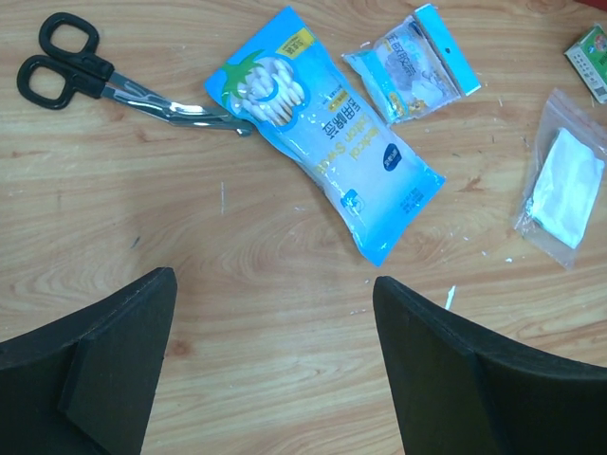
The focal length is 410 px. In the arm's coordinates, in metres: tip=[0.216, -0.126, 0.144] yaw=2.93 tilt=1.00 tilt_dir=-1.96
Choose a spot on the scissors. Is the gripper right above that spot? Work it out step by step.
Scissors: at (92, 78)
Where the gripper would land: (223, 277)
Offset right in the picture ~ -0.089 m
Offset up in the picture ~ 0.124 m
Picture right, in the arm's axes = (cos(yaw), sin(yaw)) = (cos(2.93), sin(2.93)) = (-0.978, 0.210)
Picture up, in the arm's axes = (-sin(yaw), cos(yaw)) = (-0.210, -0.978)
Move = offset right * picture right + offset up * picture up = -0.089 * (-0.978, 0.210) + 0.124 * (-0.210, -0.978) = (0.061, -0.140) m
Target = tip + move = (0.216, -0.126) + (0.061, -0.140) = (0.277, -0.266) m
Length of the move = sqrt(0.061**2 + (-0.140)**2) = 0.153 m
Lined up (within 0.02 m)? 0.153 >= 0.02, so no
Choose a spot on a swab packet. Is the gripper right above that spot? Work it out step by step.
Swab packet: at (280, 85)
Where the gripper would land: (223, 277)
Offset right in the picture ~ 0.031 m
Offset up in the picture ~ 0.129 m
Picture right, in the arm's axes = (cos(yaw), sin(yaw)) = (cos(2.93), sin(2.93)) = (-0.978, 0.210)
Picture up, in the arm's axes = (-sin(yaw), cos(yaw)) = (-0.210, -0.978)
Move = offset right * picture right + offset up * picture up = 0.031 * (-0.978, 0.210) + 0.129 * (-0.210, -0.978) = (-0.057, -0.120) m
Target = tip + move = (0.216, -0.126) + (-0.057, -0.120) = (0.159, -0.246) m
Length of the move = sqrt((-0.057)**2 + (-0.120)**2) = 0.133 m
Lined up (within 0.02 m)? 0.133 >= 0.02, so no
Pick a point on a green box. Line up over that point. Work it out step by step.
Green box: at (603, 68)
Where the gripper would land: (223, 277)
Offset right in the picture ~ 0.325 m
Offset up in the picture ~ 0.187 m
Picture right, in the arm's axes = (cos(yaw), sin(yaw)) = (cos(2.93), sin(2.93)) = (-0.978, 0.210)
Picture up, in the arm's axes = (-sin(yaw), cos(yaw)) = (-0.210, -0.978)
Move = offset right * picture right + offset up * picture up = 0.325 * (-0.978, 0.210) + 0.187 * (-0.210, -0.978) = (-0.357, -0.115) m
Target = tip + move = (0.216, -0.126) + (-0.357, -0.115) = (-0.141, -0.241) m
Length of the move = sqrt((-0.357)**2 + (-0.115)**2) = 0.375 m
Lined up to begin with (within 0.02 m)? 0.375 >= 0.02, so no
